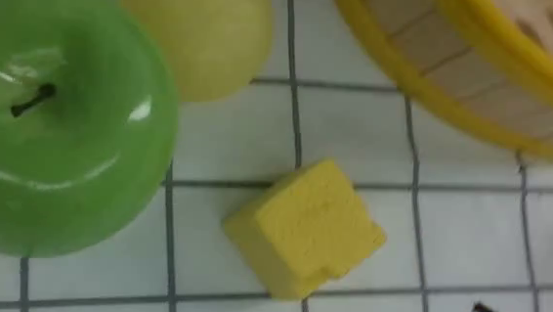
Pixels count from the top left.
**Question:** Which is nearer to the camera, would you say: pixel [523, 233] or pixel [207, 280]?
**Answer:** Pixel [207, 280]

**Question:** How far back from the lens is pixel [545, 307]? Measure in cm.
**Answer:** 34.4 centimetres

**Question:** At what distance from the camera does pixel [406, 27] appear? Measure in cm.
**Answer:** 31.5 centimetres

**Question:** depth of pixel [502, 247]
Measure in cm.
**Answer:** 34.3 centimetres

